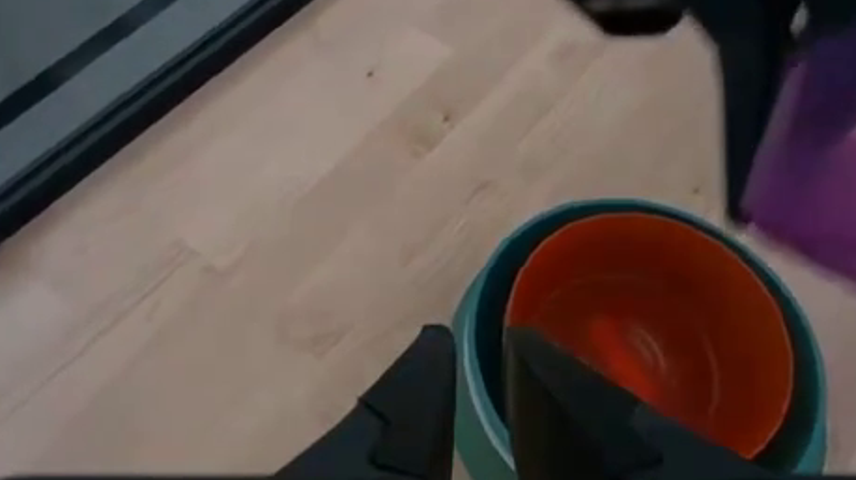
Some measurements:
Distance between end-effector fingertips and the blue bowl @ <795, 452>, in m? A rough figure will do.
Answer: 0.20 m
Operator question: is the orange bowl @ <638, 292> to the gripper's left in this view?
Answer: no
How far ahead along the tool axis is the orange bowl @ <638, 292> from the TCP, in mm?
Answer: 178 mm
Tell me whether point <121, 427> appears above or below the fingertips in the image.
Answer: below
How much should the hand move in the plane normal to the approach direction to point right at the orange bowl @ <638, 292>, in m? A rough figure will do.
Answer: 0.09 m right, 0.07 m down
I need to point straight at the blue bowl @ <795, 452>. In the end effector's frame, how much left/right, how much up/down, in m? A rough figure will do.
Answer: 0.14 m right, 0.10 m down
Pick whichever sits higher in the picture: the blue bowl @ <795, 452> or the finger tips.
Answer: the finger tips
